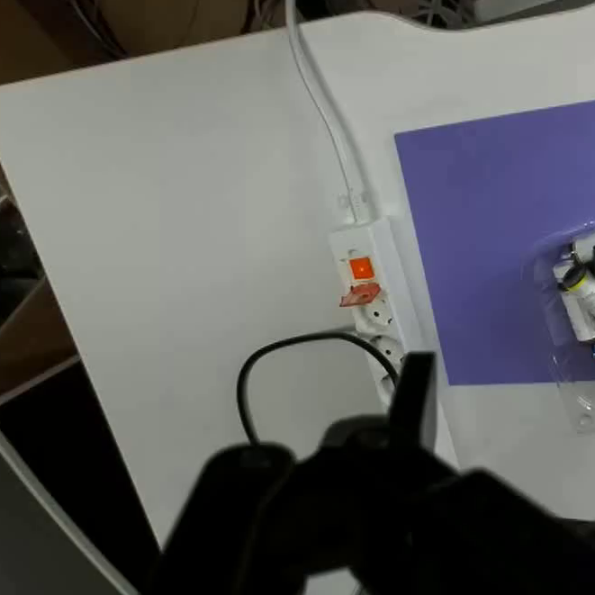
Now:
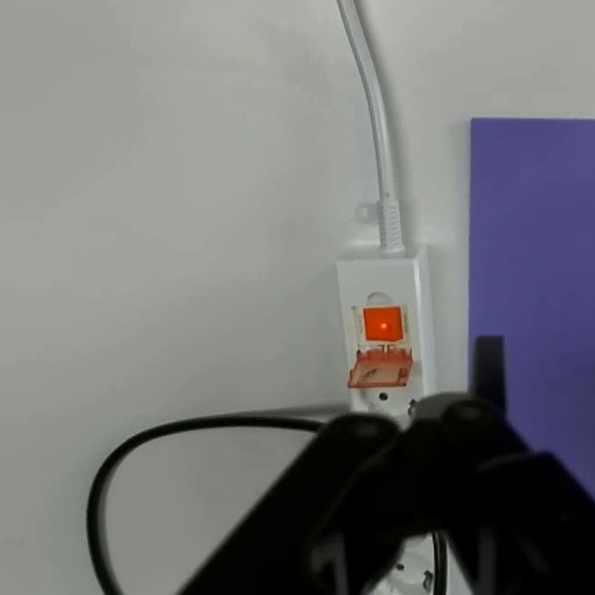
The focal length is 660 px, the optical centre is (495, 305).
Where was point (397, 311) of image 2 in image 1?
[367, 259]
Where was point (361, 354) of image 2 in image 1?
[353, 288]
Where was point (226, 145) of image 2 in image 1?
[266, 173]
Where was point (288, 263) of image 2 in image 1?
[312, 238]
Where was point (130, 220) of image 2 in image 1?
[225, 224]
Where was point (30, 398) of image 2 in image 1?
[195, 336]
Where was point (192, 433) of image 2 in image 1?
[281, 349]
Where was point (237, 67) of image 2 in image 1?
[262, 126]
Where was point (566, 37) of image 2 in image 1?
[438, 73]
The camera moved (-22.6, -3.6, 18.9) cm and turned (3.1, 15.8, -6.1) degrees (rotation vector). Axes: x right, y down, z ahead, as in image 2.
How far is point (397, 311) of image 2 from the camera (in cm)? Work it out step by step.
Match in image 1: (367, 259)
Lens distortion: small
With the camera's turn undone = (367, 259) rotated by (-3.1, -15.8, 6.1) degrees = (168, 267)
Shift in x = 168 − 397 = -229 px
Pixels from centre = 168 − 495 = -327 px
Depth = (focal length × move right − pixels from centre × move ahead) / shift = (660 × (-22.6) − (-327) × 18.9) / (-229) = (-14916 − (-6180.3)) / (-229) = -8735.7 / (-229) = 38.1 cm
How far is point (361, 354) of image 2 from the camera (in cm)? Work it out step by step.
Match in image 1: (353, 288)
Lens distortion: small
With the camera's turn undone = (353, 288) rotated by (-3.1, -15.8, 6.1) degrees = (146, 297)
Shift in x = 146 − 361 = -215 px
Pixels from centre = 146 − 495 = -349 px
Depth = (focal length × move right − pixels from centre × move ahead) / shift = (660 × (-22.6) − (-349) × 18.9) / (-215) = (-14916 − (-6596.1)) / (-215) = -8319.9 / (-215) = 38.7 cm
